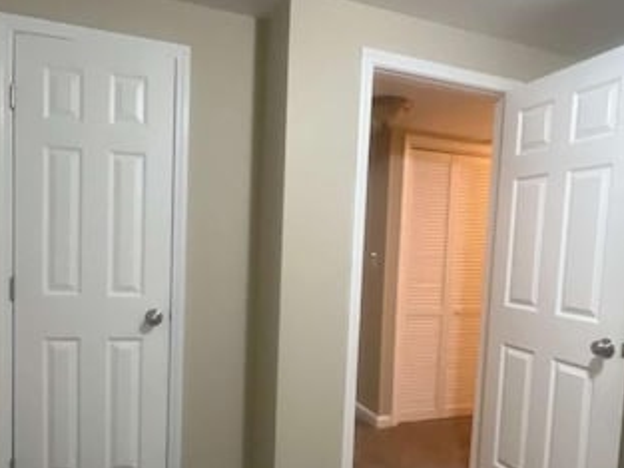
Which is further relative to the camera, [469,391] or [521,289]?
[469,391]

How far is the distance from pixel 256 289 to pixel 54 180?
93cm

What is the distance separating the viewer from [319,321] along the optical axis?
2132mm

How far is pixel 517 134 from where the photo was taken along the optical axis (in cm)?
236

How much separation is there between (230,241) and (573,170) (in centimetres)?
148

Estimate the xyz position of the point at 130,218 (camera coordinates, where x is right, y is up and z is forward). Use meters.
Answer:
(-0.75, 0.05, 2.16)

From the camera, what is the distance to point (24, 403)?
6.67ft

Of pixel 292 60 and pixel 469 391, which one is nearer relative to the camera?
pixel 292 60

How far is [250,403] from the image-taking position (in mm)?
2339

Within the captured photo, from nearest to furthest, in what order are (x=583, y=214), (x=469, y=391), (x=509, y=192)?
(x=583, y=214), (x=509, y=192), (x=469, y=391)

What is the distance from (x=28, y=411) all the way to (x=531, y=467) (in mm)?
2113

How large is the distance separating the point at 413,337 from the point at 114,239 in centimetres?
221

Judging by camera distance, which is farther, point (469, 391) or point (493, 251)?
point (469, 391)

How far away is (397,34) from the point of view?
7.46 feet

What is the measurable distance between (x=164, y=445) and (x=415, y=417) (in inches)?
79.0

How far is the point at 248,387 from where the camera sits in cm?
235

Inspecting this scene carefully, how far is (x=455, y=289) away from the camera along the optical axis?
366cm

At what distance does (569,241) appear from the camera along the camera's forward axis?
1973mm

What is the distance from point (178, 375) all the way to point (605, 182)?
190 cm

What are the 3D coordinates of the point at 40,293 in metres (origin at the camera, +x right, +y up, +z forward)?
(-1.08, -0.25, 2.06)

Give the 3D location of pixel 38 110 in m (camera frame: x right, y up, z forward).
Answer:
(-1.05, 0.46, 2.07)

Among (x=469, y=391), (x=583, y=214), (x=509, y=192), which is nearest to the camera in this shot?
(x=583, y=214)

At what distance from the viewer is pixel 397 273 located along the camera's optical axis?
3.48 metres
